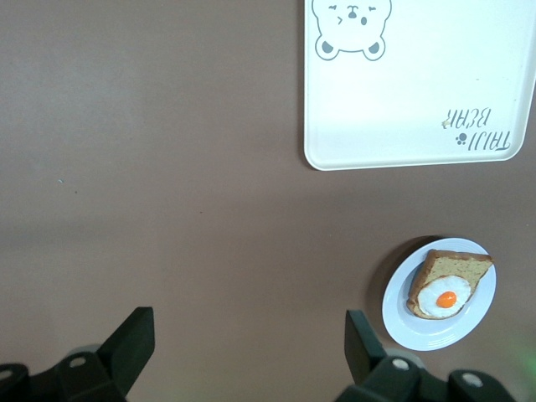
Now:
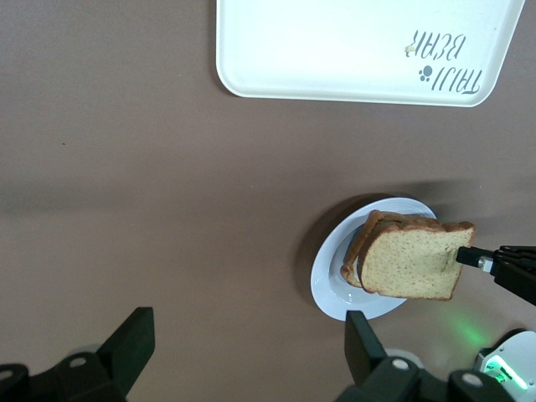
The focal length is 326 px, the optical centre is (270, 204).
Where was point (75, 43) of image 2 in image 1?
[214, 146]
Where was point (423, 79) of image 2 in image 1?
[460, 143]
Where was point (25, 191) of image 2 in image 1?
[174, 246]
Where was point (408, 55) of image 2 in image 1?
[445, 127]
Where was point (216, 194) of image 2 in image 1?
[304, 243]
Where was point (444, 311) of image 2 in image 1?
[513, 346]
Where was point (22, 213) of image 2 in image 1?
[170, 263]
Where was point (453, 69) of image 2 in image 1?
[484, 133]
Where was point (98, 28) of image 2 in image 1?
[228, 136]
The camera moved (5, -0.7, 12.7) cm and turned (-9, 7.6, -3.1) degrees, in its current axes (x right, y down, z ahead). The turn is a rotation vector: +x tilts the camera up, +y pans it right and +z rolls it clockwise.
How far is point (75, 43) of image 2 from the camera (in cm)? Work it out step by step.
Match in image 1: (214, 146)
Lens distortion: small
With the camera's turn undone = (214, 146) rotated by (9, -7.6, 3.1) degrees = (170, 84)
Disparity in x = 170 − 75 = 95 px
Pixels from centre = 170 − 270 = -100 px
Depth = (focal length × move right − pixels from centre × move ahead) ÷ disparity = (326 × 5 − (-100) × 12.7) ÷ 95 = (1630 − (-1270)) ÷ 95 = 2900 ÷ 95 = 30.5 cm
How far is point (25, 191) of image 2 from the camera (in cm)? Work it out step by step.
Match in image 1: (174, 246)
Lens distortion: small
With the camera's turn undone = (174, 246) rotated by (9, -7.6, 3.1) degrees = (125, 189)
Disparity in x = 125 − 25 = 100 px
Pixels from centre = 125 − 270 = -145 px
Depth = (focal length × move right − pixels from centre × move ahead) ÷ disparity = (326 × 5 − (-145) × 12.7) ÷ 100 = (1630 − (-1841.5)) ÷ 100 = 3471.5 ÷ 100 = 34.7 cm
